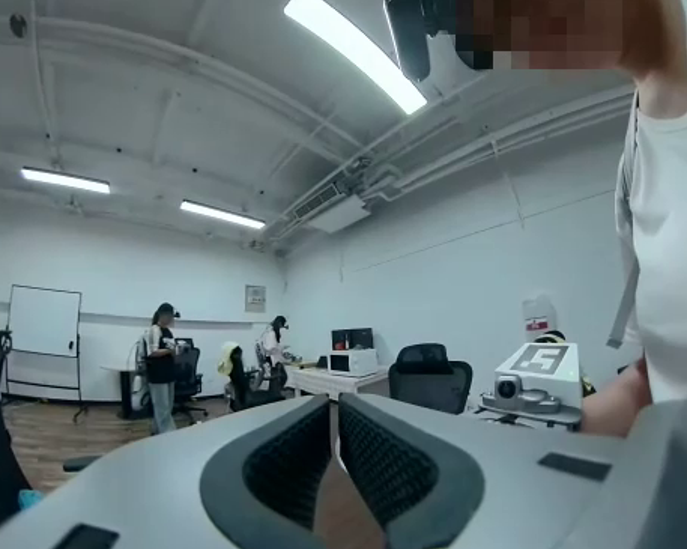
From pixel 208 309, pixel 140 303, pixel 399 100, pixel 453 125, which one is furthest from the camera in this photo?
pixel 208 309

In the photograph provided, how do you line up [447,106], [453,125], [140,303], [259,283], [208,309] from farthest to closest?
[259,283], [208,309], [140,303], [453,125], [447,106]

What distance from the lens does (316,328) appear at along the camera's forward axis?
4.123 meters

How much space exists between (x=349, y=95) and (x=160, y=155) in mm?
2535

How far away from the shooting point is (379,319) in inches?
126.41

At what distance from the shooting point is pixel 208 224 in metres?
3.871

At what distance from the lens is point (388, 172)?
2.694 meters

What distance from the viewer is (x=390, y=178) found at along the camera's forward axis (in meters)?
2.605

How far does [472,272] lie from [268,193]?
3262 mm

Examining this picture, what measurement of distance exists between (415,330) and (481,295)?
2.989 feet

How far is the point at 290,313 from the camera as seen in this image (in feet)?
15.702

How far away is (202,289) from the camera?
384.5cm

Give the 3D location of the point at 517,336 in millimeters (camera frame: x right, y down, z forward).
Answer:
(1769, 608, 1958)

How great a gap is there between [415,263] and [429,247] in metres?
0.278

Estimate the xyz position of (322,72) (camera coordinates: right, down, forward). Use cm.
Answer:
(-18.5, -203.1, 185.7)

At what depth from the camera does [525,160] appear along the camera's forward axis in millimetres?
2071

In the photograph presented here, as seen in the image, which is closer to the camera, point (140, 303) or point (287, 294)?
point (140, 303)

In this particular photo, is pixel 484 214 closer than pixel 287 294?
Yes

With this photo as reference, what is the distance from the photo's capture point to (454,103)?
214.8 cm

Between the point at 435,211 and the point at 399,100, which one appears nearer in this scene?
the point at 399,100

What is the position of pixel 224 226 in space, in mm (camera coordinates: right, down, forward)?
(-2289, -950, 4036)

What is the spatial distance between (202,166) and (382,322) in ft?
11.257

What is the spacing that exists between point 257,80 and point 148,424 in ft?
13.925
